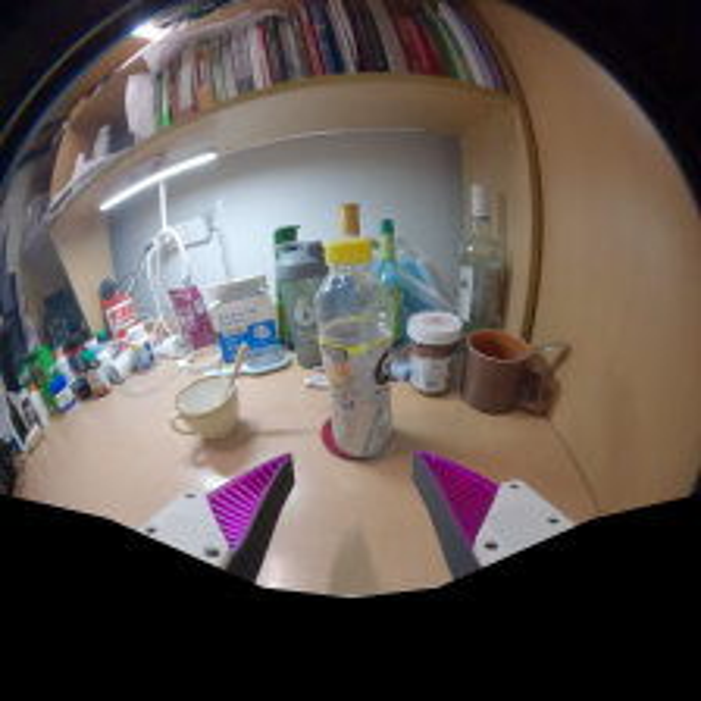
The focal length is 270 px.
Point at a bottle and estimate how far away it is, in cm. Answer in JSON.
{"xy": [355, 327], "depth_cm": 23.7}
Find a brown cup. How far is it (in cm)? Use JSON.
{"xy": [496, 380], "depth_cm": 33.7}
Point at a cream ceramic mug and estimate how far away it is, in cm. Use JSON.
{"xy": [208, 399], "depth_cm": 37.0}
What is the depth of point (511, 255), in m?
0.377
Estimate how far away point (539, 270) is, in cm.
33.3
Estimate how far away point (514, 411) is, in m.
0.360
